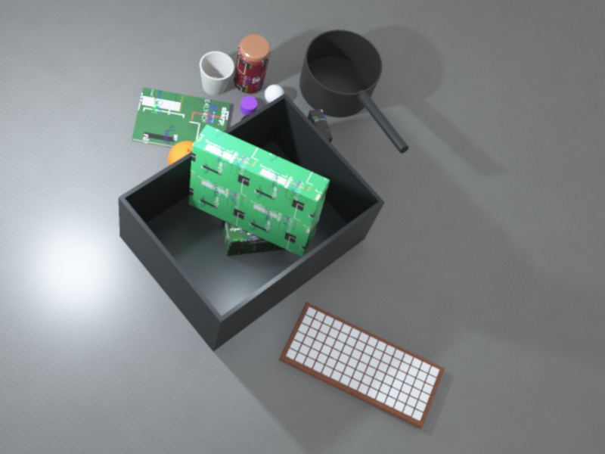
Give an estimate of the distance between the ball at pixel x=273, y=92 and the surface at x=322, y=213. ~0.9 feet
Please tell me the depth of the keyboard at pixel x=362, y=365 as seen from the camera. ~5.7 feet
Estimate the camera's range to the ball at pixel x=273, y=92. ~6.4 feet
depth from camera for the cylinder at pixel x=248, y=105 ~6.3 feet
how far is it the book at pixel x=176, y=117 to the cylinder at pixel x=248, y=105 ~0.5 feet
